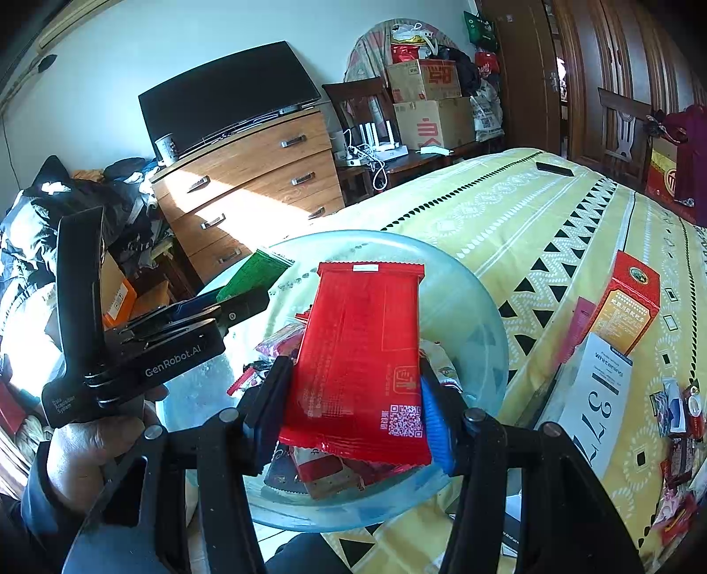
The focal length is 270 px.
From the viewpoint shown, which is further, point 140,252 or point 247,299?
point 140,252

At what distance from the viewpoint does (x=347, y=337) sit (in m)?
0.120

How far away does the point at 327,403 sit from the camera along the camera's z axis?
102 millimetres

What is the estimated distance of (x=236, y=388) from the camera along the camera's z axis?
0.920 ft

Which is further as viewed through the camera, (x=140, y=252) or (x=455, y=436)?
(x=140, y=252)

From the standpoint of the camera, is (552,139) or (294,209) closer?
(294,209)

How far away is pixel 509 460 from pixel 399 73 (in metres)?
1.774

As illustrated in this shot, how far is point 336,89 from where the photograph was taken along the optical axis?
1210mm

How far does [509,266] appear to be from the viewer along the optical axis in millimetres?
426

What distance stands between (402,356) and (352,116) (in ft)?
5.314

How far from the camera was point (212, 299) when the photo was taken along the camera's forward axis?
20.3 cm

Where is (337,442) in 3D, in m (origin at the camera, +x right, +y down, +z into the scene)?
(-0.006, 0.057, 0.093)

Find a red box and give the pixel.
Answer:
(631, 300)

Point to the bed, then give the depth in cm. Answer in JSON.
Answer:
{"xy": [530, 221], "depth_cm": 50.6}

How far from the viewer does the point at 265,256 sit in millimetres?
206

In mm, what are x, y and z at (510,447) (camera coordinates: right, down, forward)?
(49, 47, 63)

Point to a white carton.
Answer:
[596,398]

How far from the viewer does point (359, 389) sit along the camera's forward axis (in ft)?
0.343

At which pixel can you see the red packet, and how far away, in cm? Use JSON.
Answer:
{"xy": [362, 353], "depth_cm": 11.5}

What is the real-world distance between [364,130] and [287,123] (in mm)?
559

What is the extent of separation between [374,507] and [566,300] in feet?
1.387
